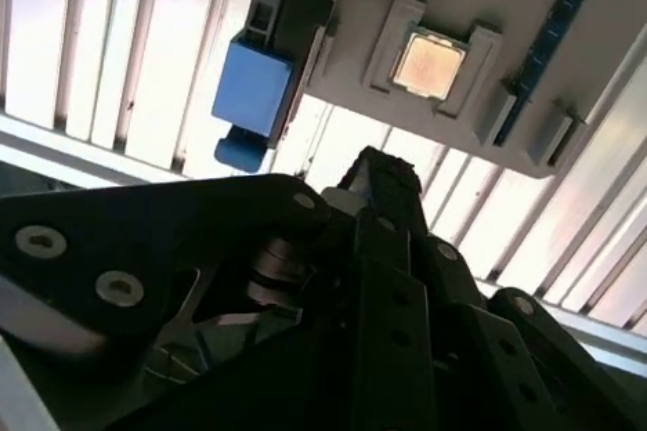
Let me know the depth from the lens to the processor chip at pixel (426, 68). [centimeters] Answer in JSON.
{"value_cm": 30.8}
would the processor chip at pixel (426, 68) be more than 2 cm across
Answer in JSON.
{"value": true}
